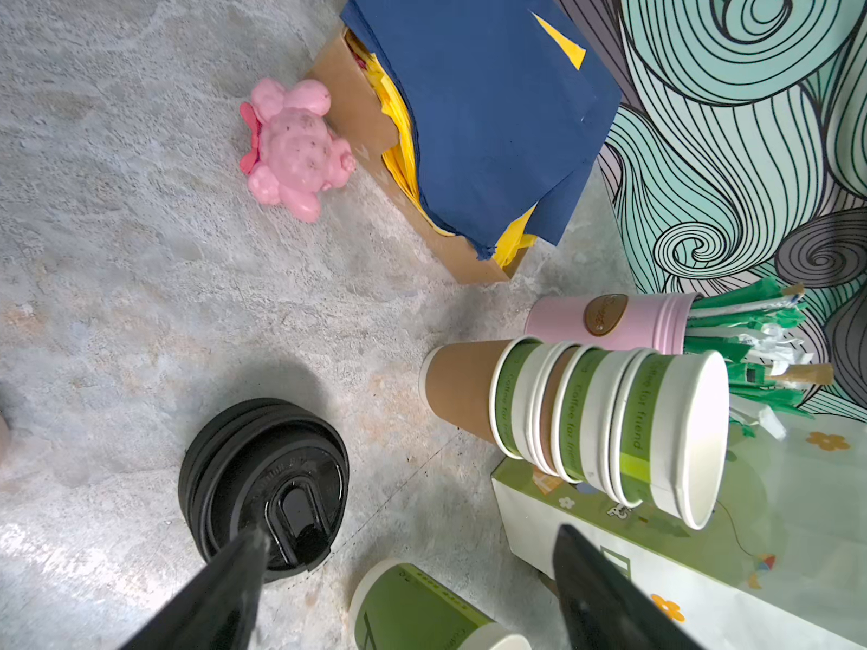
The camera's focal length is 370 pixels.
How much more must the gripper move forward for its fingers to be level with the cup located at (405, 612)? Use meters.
0.078m.
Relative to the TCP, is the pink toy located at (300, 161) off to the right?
No.
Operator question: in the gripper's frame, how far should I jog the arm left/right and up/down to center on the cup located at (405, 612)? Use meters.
Left by 0.002m; down by 0.176m.
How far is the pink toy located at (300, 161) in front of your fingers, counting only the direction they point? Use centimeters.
16.8cm.
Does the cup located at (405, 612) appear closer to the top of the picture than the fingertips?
No.
